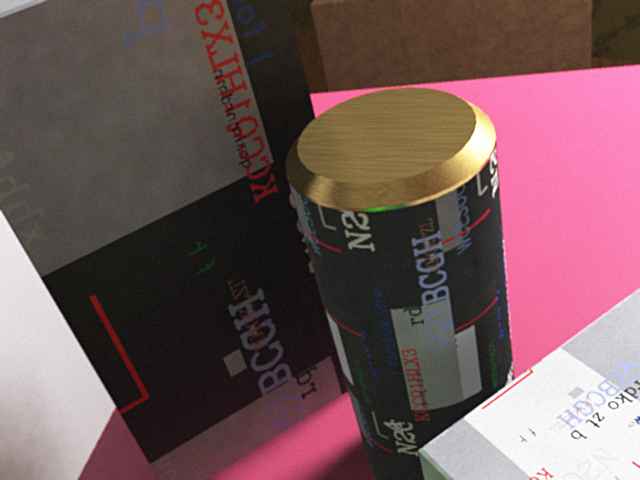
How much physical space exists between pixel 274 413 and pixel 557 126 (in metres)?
0.240

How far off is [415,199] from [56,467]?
66.4cm

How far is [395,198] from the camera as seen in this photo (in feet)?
0.544

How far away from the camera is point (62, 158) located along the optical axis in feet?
0.636

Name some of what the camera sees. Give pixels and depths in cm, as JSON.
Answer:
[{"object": "can", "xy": [407, 262], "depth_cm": 17.6}]

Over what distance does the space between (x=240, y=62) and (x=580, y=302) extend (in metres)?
0.181

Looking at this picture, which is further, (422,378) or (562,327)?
(562,327)

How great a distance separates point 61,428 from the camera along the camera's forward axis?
2.397 ft

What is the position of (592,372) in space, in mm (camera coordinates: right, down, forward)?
(67, 32, 181)

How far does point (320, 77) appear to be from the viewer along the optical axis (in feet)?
8.931

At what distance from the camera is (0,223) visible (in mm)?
657

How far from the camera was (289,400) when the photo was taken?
28.0cm

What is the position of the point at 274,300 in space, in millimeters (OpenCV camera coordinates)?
(-16, 21, 254)

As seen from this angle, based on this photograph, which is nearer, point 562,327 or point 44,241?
point 44,241

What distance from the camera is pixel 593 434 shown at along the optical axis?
0.550ft

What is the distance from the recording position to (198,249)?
0.228 metres

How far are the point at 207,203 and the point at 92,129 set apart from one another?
0.042 metres

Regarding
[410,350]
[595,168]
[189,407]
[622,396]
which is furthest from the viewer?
[595,168]
